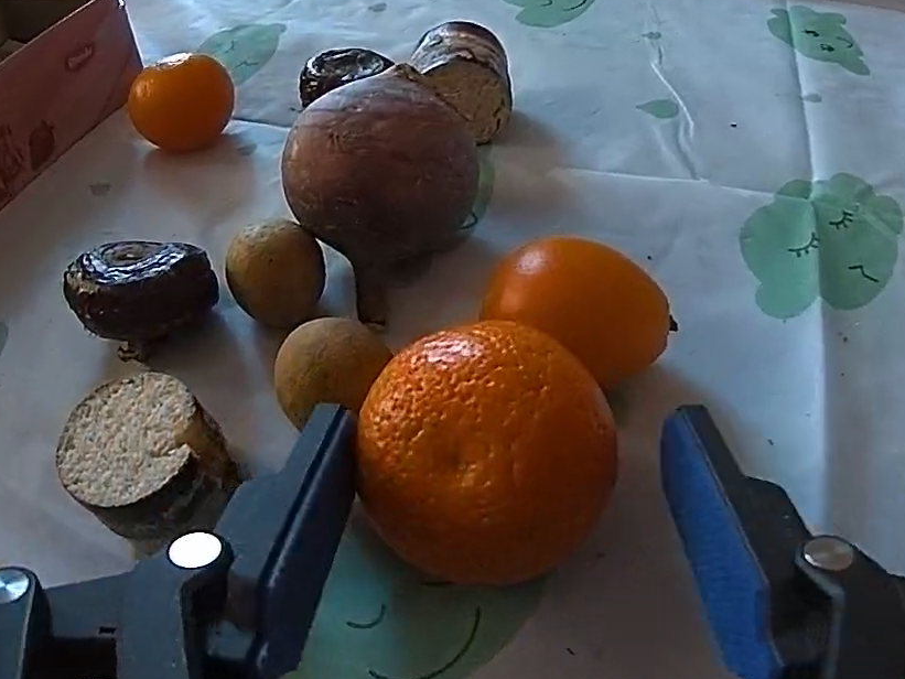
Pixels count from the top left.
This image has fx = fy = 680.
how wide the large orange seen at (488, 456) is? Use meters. 0.043 m
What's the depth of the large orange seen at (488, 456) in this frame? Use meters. 0.100 m
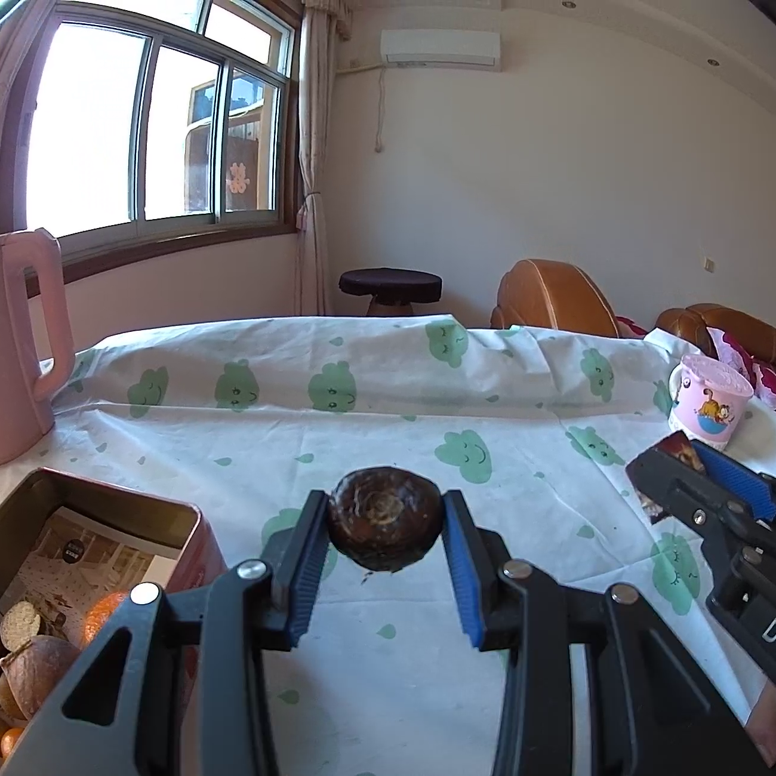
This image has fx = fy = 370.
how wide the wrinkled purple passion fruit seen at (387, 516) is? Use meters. 0.035 m
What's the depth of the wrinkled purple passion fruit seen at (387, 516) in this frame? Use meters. 0.105 m
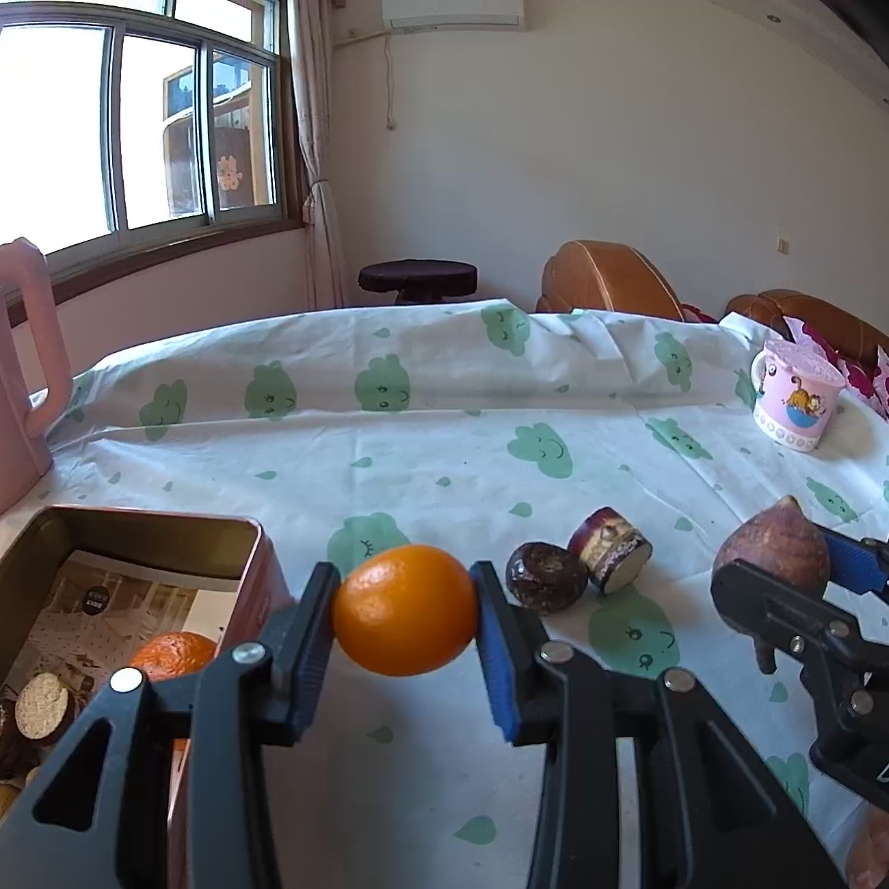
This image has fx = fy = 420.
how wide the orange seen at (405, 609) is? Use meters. 0.038 m
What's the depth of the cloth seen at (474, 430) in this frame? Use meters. 0.303 m
